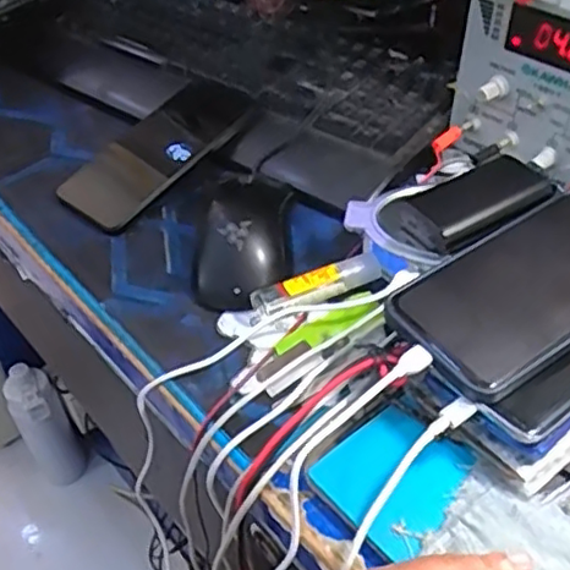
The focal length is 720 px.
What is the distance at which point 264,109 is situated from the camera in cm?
60.1

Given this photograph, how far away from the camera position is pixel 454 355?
37.4 centimetres

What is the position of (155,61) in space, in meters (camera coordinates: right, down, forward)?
(-0.123, -0.212, 0.678)

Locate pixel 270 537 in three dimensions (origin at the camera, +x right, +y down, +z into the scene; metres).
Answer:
(-0.008, 0.147, 0.416)

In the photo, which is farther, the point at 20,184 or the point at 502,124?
the point at 20,184

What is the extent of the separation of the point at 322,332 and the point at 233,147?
0.685 feet

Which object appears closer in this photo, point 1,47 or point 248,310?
point 248,310

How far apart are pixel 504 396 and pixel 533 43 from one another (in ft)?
0.841

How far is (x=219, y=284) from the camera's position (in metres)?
0.475

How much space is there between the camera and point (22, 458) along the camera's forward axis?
4.395ft

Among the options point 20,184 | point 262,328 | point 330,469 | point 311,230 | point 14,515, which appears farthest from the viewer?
point 14,515

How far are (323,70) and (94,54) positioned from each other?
0.824ft

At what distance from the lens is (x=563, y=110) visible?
0.491 metres

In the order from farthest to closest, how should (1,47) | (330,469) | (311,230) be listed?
(1,47) > (311,230) > (330,469)

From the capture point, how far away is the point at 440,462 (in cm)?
37.5

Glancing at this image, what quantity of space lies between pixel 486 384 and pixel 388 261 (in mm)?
138

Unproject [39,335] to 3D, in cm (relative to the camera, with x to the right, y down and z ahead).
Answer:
(-37.8, 7.8, 109.3)

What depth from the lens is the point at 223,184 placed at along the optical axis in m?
0.528

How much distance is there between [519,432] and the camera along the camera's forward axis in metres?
0.353

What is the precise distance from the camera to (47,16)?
2.537ft

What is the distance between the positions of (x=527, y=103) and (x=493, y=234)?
0.435ft

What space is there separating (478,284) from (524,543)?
0.453 feet

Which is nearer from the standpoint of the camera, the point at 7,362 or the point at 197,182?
the point at 197,182
